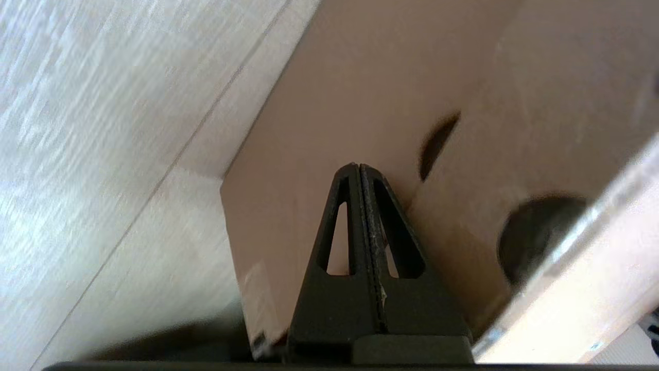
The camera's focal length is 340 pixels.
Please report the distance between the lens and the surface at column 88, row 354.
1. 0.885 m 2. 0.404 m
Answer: 2.
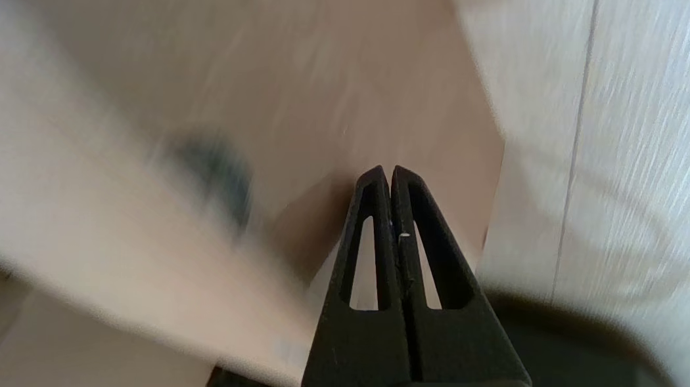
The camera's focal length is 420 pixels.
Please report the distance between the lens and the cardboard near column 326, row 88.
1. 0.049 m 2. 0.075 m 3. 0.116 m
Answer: 3.
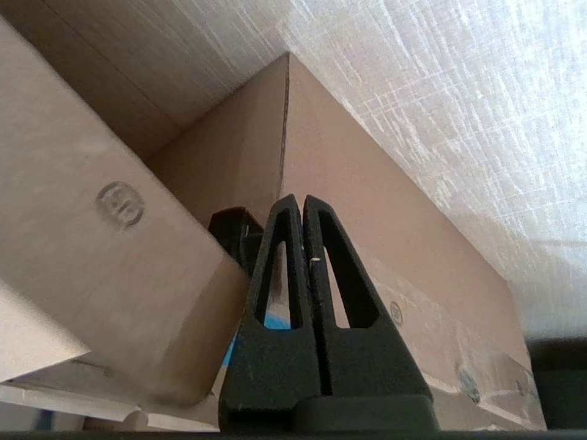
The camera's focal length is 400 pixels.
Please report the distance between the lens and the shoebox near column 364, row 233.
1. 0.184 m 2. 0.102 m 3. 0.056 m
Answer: 1.
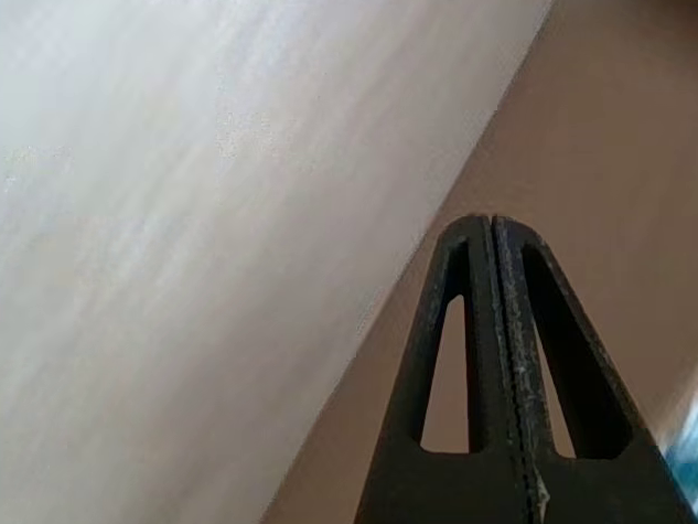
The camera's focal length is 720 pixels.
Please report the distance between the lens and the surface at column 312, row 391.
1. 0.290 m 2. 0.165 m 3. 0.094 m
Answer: 1.
